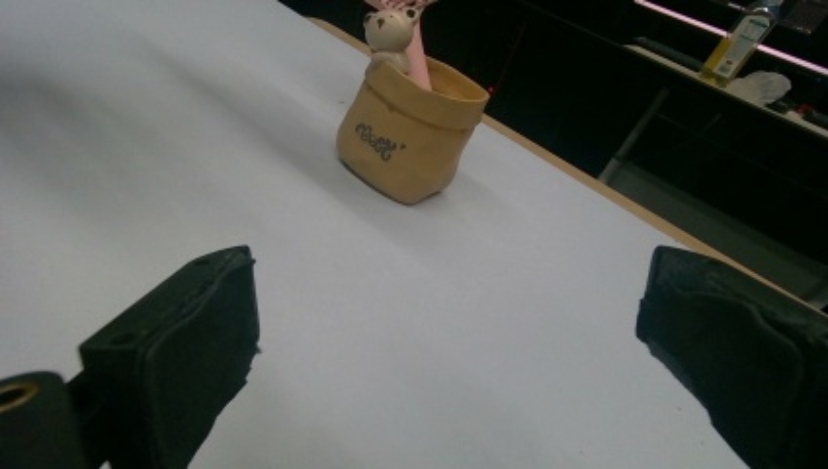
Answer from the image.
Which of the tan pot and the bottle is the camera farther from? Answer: bottle
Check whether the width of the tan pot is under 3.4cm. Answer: no
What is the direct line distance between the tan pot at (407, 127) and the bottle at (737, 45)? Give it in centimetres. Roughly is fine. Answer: 118
